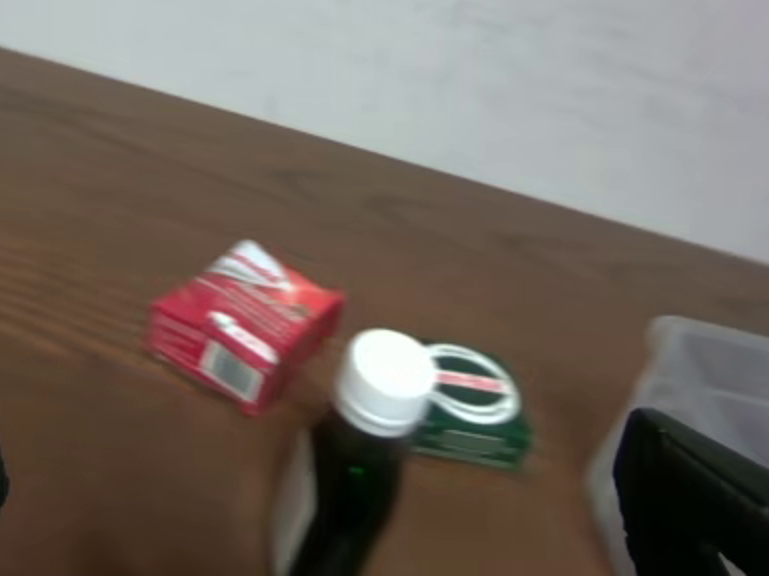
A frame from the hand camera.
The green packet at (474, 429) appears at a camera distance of 32cm.
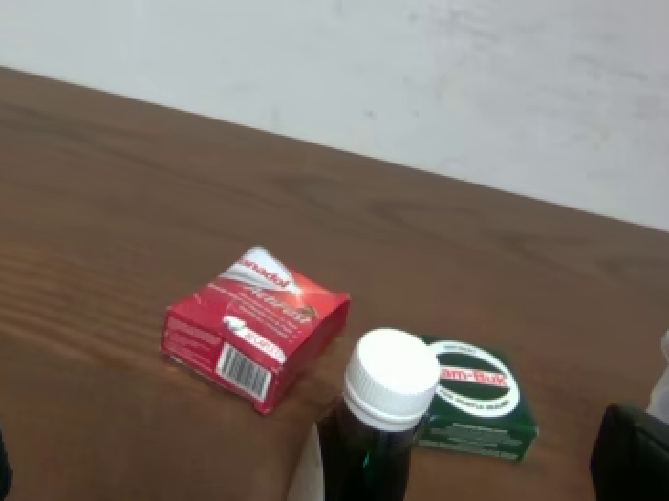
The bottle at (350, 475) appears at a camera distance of 21cm.
